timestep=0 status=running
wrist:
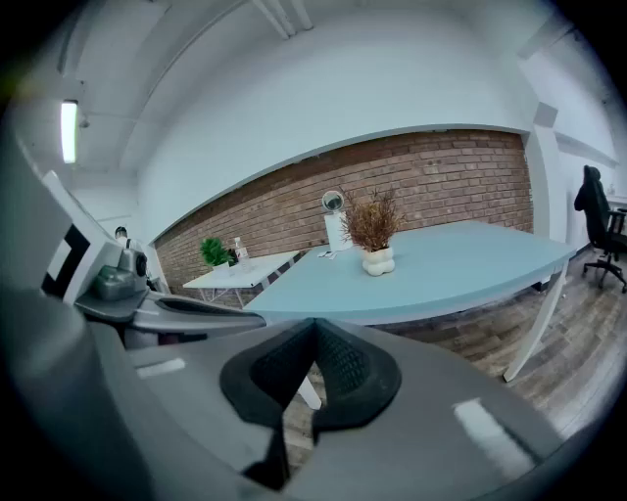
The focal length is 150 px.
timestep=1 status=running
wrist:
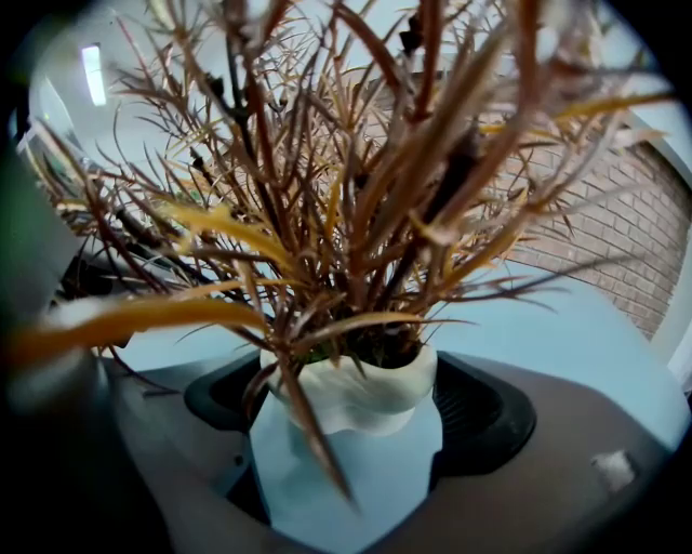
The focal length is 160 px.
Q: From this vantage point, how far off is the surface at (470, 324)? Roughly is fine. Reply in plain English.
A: Roughly 18cm from the viewpoint.
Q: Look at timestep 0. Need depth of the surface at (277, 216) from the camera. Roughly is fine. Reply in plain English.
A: Depth: 117cm.
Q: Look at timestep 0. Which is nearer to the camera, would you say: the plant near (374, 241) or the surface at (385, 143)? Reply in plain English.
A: The plant near (374, 241) sits closer.
